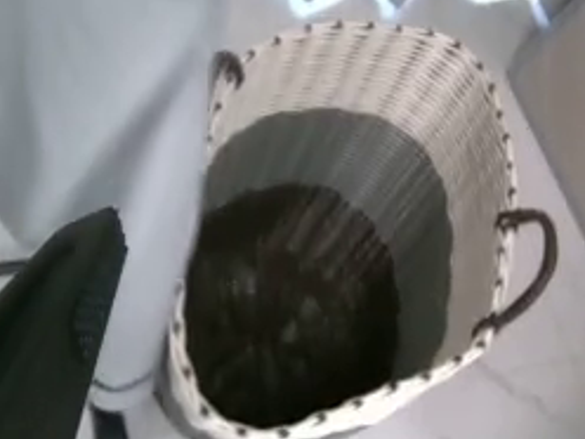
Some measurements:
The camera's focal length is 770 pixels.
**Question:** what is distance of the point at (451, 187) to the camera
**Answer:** Around 945 mm.

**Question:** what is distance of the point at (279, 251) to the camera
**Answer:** Around 1128 mm.

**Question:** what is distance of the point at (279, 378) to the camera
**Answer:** Around 1084 mm.

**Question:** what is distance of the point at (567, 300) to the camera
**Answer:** Around 1326 mm.

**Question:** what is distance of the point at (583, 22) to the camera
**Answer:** Around 1415 mm.

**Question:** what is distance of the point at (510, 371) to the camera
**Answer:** Around 1216 mm.

